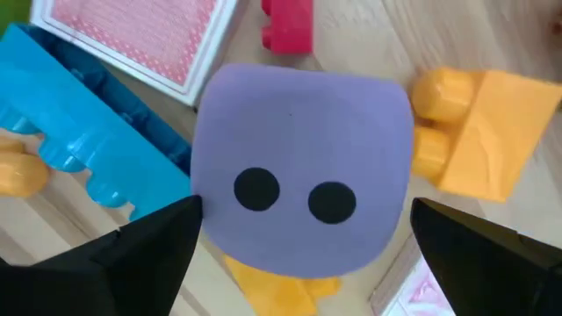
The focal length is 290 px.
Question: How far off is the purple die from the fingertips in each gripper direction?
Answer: 0 cm left, 1 cm up and 0 cm back, relative to the hand.

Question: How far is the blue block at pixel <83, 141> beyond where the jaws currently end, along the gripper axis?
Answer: About 5 cm, forward only.

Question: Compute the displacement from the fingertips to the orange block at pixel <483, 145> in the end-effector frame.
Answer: Looks like 9 cm right, 1 cm up and 4 cm forward.

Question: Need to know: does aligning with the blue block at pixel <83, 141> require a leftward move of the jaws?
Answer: Yep

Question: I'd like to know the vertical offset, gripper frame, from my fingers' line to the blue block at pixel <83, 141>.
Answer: 1 cm up in the tool frame.

